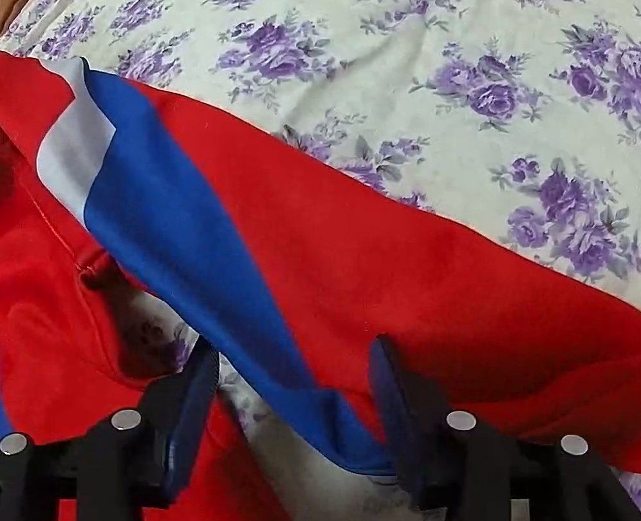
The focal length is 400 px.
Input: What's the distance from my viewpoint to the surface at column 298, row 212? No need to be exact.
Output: Looks like 13cm.
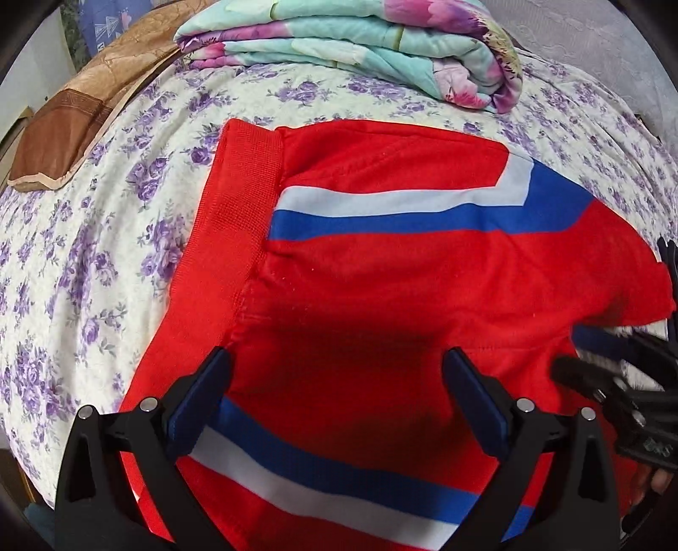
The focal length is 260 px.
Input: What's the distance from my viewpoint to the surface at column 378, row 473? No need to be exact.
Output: Looks like 9cm.
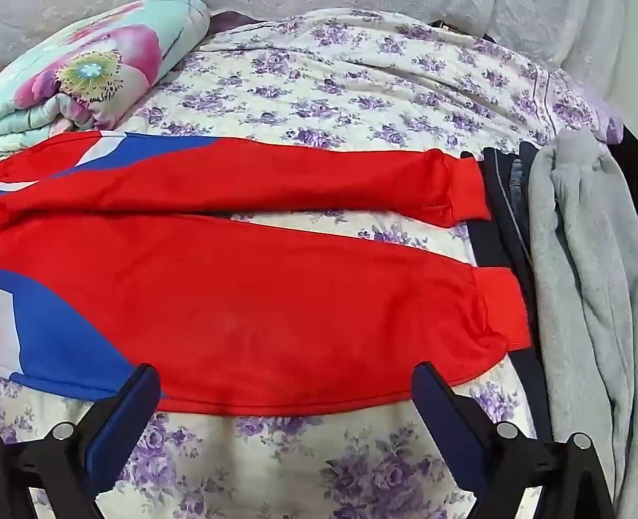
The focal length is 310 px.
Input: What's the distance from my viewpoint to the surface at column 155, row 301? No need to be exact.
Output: Looks like 20cm.
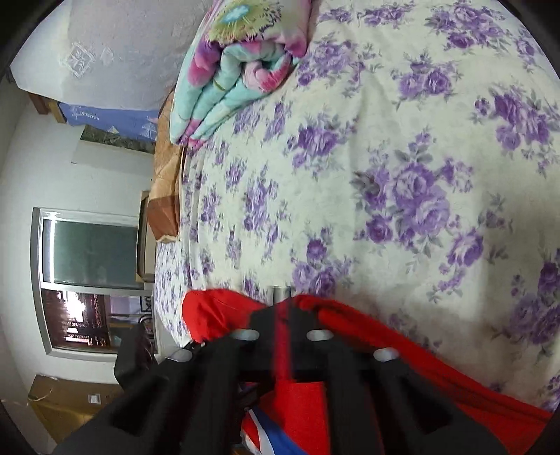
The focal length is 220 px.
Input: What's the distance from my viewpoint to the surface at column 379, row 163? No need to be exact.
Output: Looks like 12cm.
